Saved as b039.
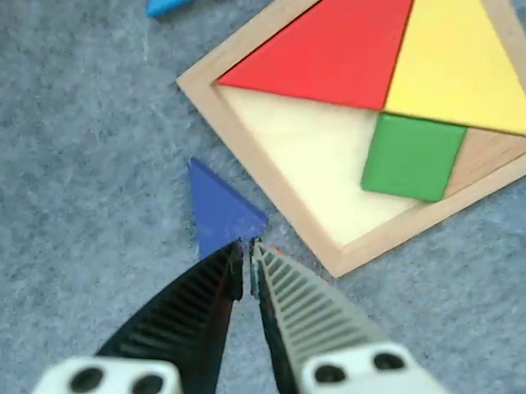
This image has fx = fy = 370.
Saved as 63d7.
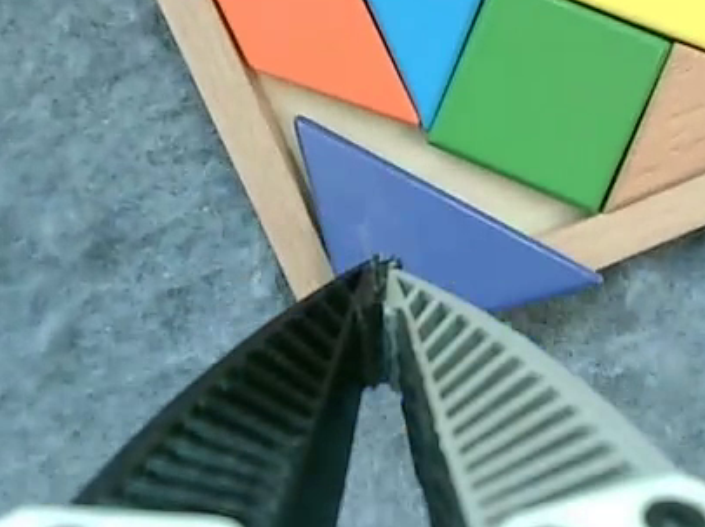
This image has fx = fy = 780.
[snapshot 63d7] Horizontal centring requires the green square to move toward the left.
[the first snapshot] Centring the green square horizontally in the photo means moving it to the left.
